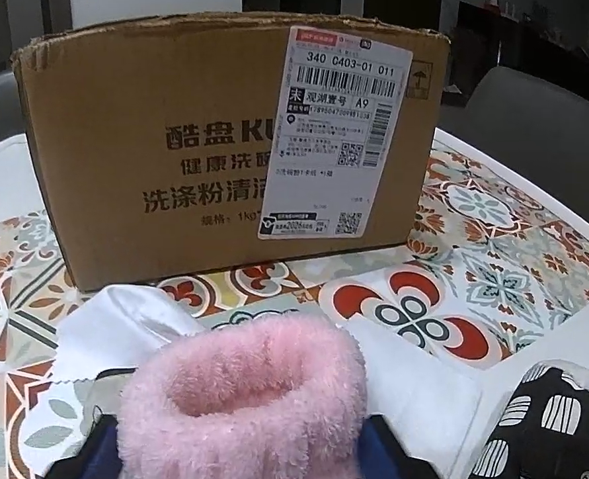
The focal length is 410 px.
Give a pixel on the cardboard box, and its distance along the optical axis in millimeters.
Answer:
[233, 151], 205 millimeters

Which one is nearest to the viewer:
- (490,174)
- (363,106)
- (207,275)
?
(363,106)

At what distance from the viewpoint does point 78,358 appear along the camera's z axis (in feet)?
0.594

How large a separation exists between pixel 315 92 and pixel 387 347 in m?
0.134

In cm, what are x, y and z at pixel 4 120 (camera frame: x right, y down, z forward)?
(-44.1, -21.3, 50.7)

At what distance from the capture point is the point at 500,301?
0.251 m

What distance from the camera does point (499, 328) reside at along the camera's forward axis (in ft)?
0.750

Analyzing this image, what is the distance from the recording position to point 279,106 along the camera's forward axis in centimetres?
20.0

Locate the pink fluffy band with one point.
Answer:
(242,435)

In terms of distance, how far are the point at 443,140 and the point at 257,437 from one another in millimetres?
532

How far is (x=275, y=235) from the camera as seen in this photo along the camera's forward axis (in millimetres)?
246

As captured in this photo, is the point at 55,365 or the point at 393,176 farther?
the point at 393,176

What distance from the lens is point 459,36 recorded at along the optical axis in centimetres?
242.6

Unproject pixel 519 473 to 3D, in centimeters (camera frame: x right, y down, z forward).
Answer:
(9.0, 8.2, 11.9)

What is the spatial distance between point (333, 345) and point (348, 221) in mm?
153

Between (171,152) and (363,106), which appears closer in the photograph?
(171,152)

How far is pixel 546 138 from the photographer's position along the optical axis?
0.485 m

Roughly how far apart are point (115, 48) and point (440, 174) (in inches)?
14.08

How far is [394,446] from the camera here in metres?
0.089

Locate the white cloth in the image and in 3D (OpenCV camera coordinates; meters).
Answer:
(140, 329), at (-0.072, 0.041, 0.178)
